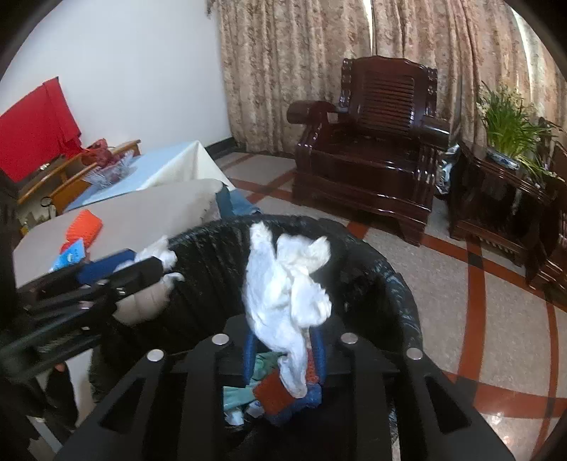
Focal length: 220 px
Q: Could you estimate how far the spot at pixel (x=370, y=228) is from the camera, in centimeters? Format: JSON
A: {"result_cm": 109.8}
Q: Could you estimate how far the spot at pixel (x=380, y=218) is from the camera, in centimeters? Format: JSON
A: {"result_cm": 116.7}
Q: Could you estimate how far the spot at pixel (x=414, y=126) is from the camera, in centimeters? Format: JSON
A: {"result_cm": 109.1}
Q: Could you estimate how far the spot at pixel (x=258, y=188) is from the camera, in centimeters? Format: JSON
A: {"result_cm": 156.4}
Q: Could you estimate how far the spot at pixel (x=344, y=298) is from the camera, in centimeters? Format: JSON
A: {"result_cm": 23.8}
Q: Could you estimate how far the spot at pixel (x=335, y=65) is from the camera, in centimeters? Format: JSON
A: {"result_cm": 129.9}
